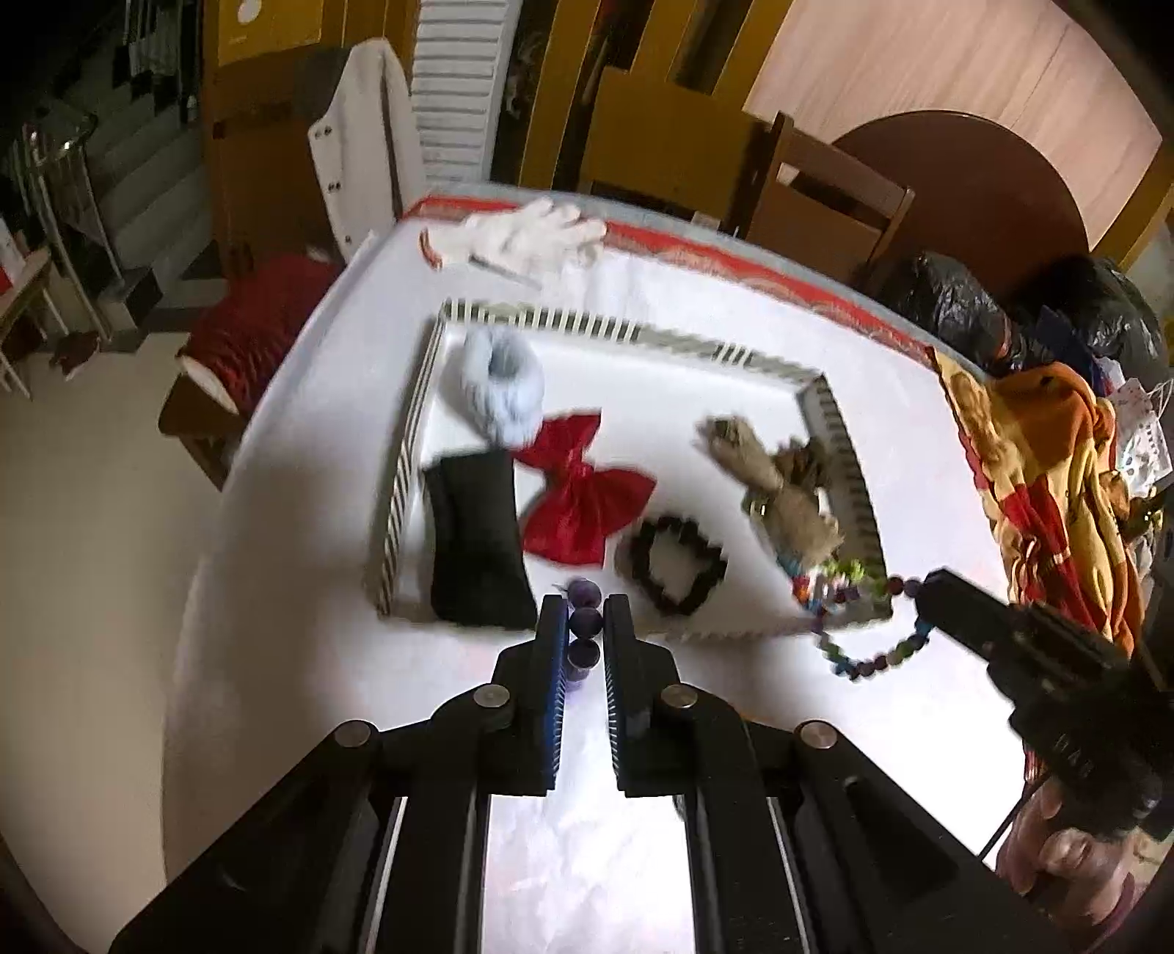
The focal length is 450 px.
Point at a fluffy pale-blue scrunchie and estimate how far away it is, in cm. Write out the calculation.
Pixel: (499, 365)
Edges: (462, 387), (543, 387)
Span in pixels = 543 - 462 = 81 px
True span ≈ 4.7 cm
Depth = focal length · true span / span in pixels = 450 · 4.7 / 81 = 26.1 cm
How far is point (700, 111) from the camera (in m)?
0.639
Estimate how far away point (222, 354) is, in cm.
61.7
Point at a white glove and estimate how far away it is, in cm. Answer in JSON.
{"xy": [540, 236], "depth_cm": 40.6}
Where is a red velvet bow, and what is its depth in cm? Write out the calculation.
Pixel: (588, 505)
Edges: (546, 494), (655, 483)
Span in pixels = √((655 - 546)² + (494 - 483)²) = 110 px
True span ≈ 6.5 cm
Depth = focal length · true span / span in pixels = 450 · 6.5 / 110 = 26.6 cm
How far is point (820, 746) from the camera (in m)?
0.059
